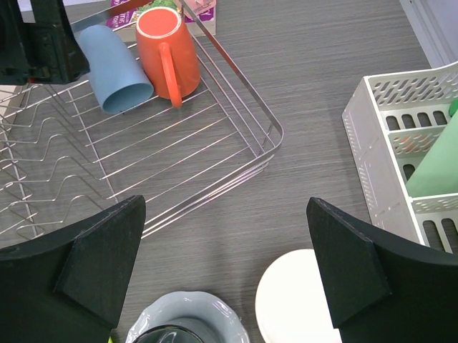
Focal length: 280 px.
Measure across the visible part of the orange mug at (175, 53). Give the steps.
True span ≈ 7.6 cm
Edge pixels: (142, 66), (194, 47)
Span in pixels = √((194 - 142)² + (66 - 47)²) = 55 px
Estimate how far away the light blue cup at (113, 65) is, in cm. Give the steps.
True span ≈ 6.5 cm
Edge pixels: (89, 77), (133, 56)
Span in pixels = √((133 - 89)² + (77 - 56)²) = 49 px
Depth = focal length · true span / span in pixels = 280 · 6.5 / 49 = 37.1 cm
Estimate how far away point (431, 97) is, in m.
0.402
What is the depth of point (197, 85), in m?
0.442
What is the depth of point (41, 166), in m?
0.430
